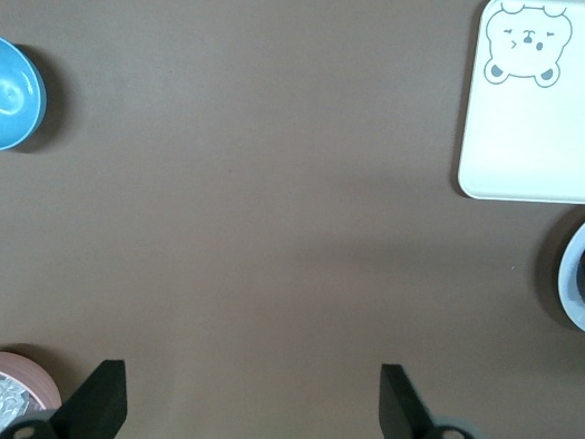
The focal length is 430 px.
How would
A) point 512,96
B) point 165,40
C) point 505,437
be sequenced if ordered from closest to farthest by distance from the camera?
point 165,40, point 512,96, point 505,437

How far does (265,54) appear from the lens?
55.5 centimetres

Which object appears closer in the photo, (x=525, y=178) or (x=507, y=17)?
(x=507, y=17)

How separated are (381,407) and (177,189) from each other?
19.23 inches

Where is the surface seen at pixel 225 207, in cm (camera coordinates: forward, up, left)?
(59.5, 1.6, 9.3)

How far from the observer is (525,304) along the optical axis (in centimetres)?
65.9

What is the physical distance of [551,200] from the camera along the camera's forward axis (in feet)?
2.041

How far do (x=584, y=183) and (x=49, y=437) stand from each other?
71.0 cm

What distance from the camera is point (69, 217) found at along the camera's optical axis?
0.583m

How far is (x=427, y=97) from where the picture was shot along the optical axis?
58.2cm

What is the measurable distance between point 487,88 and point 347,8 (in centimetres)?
21.5

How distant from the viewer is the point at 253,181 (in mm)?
590

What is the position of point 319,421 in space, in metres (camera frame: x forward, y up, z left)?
(0.677, -0.319, -0.042)

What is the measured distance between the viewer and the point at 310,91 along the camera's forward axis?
1.869ft

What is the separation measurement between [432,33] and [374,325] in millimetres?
413

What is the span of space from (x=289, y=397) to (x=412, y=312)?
0.230 metres

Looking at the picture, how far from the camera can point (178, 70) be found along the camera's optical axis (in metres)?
0.552

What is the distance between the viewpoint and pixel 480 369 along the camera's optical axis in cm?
67.8

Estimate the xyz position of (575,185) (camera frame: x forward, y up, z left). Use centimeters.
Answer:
(62.1, 4.8, -40.2)

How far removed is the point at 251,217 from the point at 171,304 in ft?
0.570

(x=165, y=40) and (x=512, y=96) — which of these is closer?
(x=165, y=40)

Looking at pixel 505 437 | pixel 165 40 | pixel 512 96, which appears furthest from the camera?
pixel 505 437

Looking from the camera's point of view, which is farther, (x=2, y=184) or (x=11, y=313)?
(x=11, y=313)
